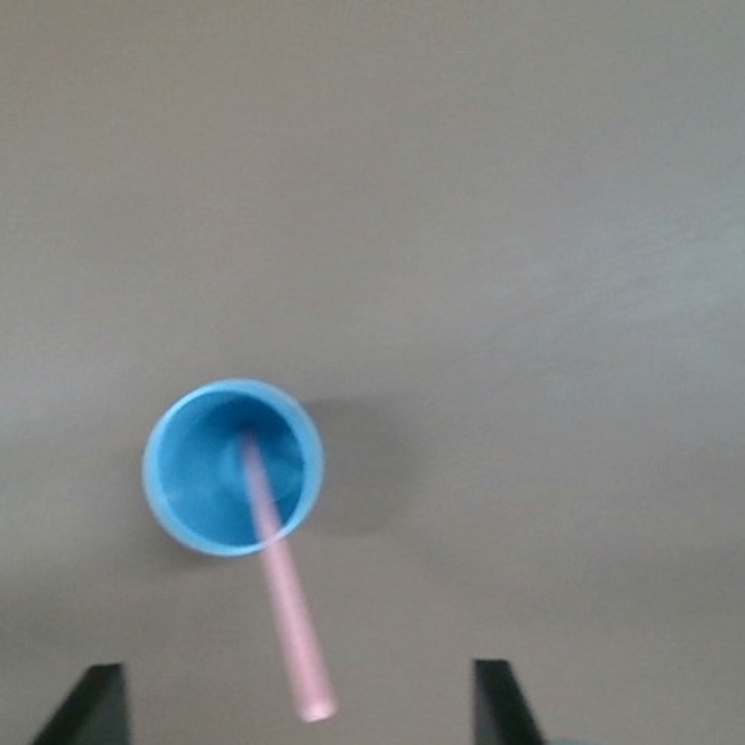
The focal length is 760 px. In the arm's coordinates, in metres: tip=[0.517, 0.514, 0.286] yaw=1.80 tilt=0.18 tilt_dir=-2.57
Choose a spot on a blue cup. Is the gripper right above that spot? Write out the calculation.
Blue cup: at (195, 476)
Where the gripper would land: (359, 540)
Error right in the image ≈ -0.085 m
Error up in the image ≈ 0.039 m
Image right, in the arm's axes = (cos(yaw), sin(yaw)) = (cos(1.80), sin(1.80)) = (-0.227, 0.974)
Image up, in the arm's axes = (-sin(yaw), cos(yaw)) = (-0.974, -0.227)
Move = error right × image right + error up × image up = -0.085 × (-0.227, 0.974) + 0.039 × (-0.974, -0.227) = (-0.019, -0.092) m
Target = tip + move = (0.517, 0.514) + (-0.019, -0.092) = (0.498, 0.422) m
Distance to move = √((-0.019)² + (-0.092)²) = 0.094 m
Lined up (within 0.02 m)? 0.094 ≥ 0.02, so no
